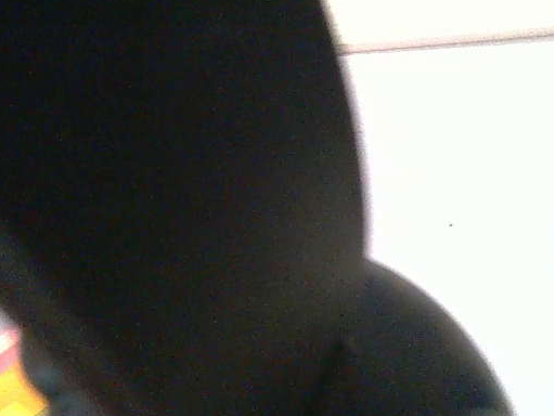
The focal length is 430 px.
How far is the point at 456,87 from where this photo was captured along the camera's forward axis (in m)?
0.421

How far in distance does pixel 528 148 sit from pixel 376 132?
0.127 metres

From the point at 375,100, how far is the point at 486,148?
11.1 cm

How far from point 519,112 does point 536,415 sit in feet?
0.873

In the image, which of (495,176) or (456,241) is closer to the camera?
(456,241)

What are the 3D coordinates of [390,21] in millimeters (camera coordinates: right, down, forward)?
(121, -199, 459)

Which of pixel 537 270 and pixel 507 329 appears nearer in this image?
pixel 507 329

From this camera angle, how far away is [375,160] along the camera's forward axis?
0.371m

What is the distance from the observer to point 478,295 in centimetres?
28.9

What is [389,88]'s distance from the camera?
42.7cm

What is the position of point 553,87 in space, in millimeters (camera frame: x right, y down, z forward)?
(262, -115, 410)

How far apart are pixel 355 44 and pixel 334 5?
52 mm

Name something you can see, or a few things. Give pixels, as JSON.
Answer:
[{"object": "small dark brush", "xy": [163, 208]}]

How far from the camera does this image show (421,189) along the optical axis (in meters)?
0.348

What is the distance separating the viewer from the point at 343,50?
0.482 m

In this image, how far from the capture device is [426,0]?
0.443 m

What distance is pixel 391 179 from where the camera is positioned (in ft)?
1.170

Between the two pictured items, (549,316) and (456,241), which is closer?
(549,316)
